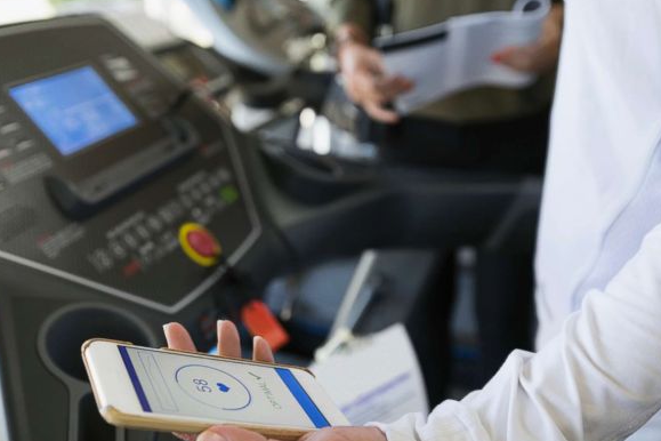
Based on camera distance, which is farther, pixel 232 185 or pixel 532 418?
pixel 232 185

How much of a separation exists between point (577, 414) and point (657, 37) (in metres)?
0.30

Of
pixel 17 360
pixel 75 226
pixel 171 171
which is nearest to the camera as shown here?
pixel 17 360

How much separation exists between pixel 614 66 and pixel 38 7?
6.78 feet

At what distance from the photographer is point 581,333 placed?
572 mm

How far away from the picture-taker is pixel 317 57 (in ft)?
9.22

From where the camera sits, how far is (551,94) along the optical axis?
1.54 m

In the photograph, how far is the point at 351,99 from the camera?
5.18ft

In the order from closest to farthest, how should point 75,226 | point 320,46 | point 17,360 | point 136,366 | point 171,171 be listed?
1. point 136,366
2. point 17,360
3. point 75,226
4. point 171,171
5. point 320,46

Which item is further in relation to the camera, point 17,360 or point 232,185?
point 232,185

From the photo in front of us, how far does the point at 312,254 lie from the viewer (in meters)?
1.15

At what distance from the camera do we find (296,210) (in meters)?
1.16

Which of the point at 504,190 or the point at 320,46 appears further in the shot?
the point at 320,46

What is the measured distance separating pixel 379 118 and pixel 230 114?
31 cm

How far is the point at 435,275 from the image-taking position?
149cm

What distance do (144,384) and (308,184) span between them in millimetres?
709

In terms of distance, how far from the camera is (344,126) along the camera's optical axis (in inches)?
70.7

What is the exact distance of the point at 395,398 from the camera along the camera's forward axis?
1.06 m

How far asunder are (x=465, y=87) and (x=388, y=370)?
0.57 metres

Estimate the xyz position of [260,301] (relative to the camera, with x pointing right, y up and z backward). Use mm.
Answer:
(-89, -103, -1041)

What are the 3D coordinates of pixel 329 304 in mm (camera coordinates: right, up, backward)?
(-3, -157, -1529)

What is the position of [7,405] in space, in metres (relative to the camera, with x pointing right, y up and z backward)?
(-0.28, -0.16, -0.68)

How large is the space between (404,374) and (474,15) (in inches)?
27.5
